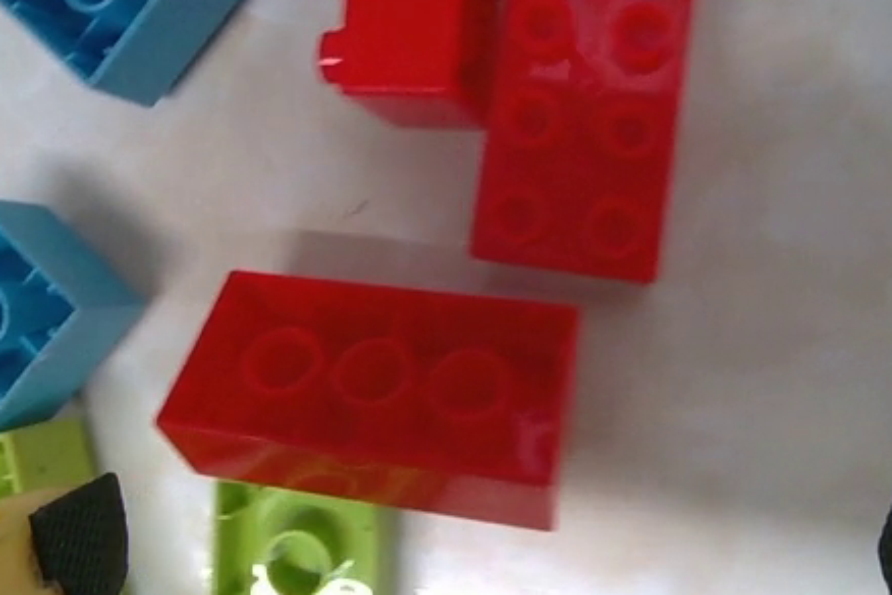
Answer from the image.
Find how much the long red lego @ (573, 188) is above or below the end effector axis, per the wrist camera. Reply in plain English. 20 millimeters up in the tool frame.
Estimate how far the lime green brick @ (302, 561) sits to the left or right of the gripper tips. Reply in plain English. It comes to 36 millimeters to the left.
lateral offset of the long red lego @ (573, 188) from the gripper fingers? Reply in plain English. 12 millimeters to the right, approximately.
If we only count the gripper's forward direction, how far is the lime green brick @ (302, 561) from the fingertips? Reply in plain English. I'd say 36 millimeters.
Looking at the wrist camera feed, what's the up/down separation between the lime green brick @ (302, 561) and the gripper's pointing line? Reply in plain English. Move 47 millimeters down.
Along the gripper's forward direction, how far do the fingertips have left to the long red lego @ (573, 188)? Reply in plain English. That'd be 52 millimeters.
